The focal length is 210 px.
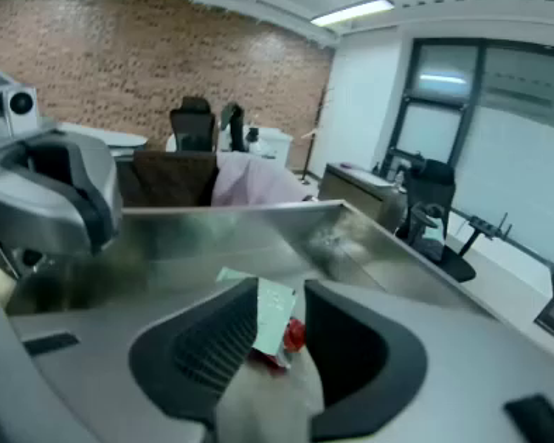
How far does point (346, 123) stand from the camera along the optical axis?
3080 millimetres

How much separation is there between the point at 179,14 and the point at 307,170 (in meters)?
3.487

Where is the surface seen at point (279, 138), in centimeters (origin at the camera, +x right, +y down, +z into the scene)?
(2.9, -127.1, 308.7)

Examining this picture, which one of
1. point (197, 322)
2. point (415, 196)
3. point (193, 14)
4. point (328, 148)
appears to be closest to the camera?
point (197, 322)

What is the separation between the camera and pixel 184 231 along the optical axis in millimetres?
254

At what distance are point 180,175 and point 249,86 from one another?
3110mm

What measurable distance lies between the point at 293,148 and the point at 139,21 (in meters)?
3.237

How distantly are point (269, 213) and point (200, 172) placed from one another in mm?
318

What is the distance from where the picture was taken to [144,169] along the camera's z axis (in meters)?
0.454

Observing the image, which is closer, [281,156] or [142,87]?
[142,87]

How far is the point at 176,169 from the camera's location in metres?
0.489

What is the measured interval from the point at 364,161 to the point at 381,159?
0.853 feet

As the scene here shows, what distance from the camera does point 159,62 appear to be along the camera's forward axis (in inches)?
85.27

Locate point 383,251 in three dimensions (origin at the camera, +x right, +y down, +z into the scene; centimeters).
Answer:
(15.3, 4.7, 29.5)

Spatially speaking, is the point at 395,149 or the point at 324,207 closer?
the point at 324,207

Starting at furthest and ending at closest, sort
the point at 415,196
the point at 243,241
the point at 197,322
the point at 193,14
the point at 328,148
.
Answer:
the point at 328,148, the point at 193,14, the point at 415,196, the point at 243,241, the point at 197,322

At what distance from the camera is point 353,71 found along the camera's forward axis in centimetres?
269.9

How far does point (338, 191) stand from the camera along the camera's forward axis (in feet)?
6.950

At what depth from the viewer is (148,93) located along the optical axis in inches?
92.50

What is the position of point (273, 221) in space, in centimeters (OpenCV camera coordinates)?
(-0.5, 0.0, 30.5)

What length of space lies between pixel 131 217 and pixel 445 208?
1976 millimetres

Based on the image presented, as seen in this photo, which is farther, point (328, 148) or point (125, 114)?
point (328, 148)

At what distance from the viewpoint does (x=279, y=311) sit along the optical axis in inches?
8.67
